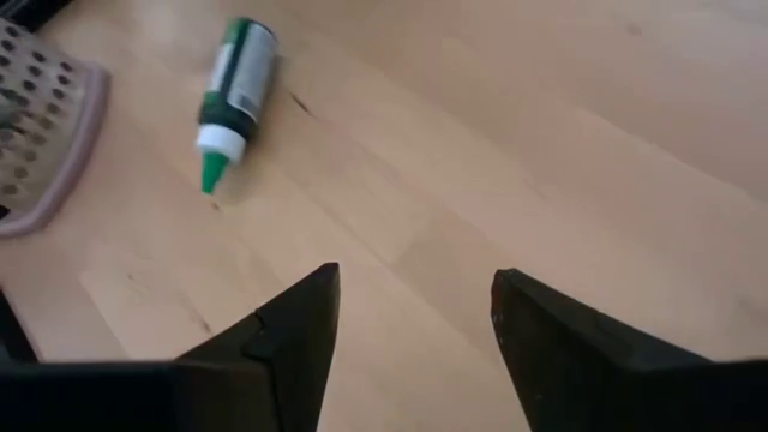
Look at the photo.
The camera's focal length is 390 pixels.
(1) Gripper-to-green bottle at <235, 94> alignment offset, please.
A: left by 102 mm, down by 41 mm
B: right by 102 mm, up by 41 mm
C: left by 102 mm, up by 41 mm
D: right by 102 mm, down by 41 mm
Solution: C
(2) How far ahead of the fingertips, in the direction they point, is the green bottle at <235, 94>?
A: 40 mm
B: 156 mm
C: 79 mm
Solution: B
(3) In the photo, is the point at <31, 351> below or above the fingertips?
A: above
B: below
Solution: B
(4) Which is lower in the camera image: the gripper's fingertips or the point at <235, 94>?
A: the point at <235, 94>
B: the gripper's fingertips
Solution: B
